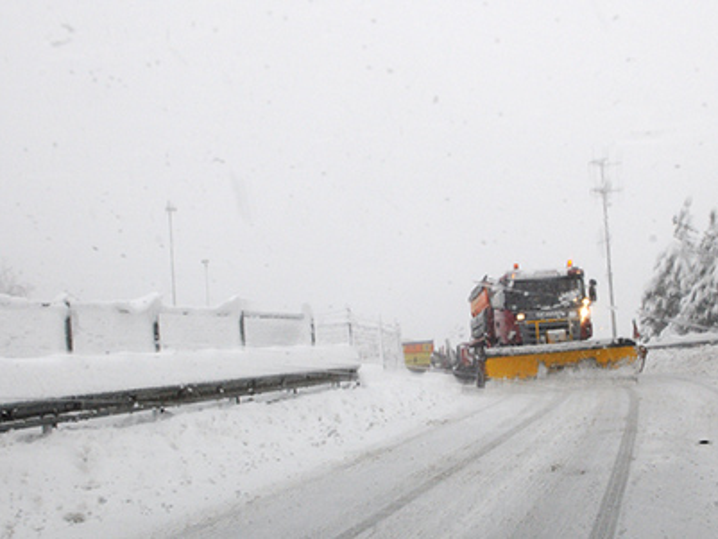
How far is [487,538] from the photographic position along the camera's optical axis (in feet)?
16.0

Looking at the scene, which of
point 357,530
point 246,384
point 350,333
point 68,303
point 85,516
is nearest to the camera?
point 357,530

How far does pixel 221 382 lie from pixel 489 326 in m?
14.0

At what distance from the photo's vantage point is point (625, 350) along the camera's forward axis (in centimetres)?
1827

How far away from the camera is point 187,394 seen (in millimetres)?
9819

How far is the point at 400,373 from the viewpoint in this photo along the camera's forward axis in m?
21.7

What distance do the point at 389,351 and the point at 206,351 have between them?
14496 millimetres

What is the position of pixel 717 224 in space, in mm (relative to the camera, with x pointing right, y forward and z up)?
(20017, 39362, 2508)

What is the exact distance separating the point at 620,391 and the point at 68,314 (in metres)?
10.4

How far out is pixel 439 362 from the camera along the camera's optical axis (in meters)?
45.3

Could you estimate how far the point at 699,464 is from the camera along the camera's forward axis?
253 inches

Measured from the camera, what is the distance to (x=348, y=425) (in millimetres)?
11450

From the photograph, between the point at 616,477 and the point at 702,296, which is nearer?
the point at 616,477

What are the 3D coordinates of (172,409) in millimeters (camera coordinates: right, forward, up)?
(-2387, 9881, -1810)

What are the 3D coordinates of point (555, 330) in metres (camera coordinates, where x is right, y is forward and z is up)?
(5.55, 20.33, -1.72)

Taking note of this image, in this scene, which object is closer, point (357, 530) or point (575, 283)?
point (357, 530)

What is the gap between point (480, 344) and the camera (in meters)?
23.8

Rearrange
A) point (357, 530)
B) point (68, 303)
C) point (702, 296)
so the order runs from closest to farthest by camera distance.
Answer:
point (357, 530) → point (68, 303) → point (702, 296)

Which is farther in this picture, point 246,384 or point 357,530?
point 246,384

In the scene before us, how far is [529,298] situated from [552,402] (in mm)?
7642

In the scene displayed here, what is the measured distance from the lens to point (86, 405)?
8.32 metres

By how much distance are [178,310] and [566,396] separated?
25.3 ft

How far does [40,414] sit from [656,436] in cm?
662
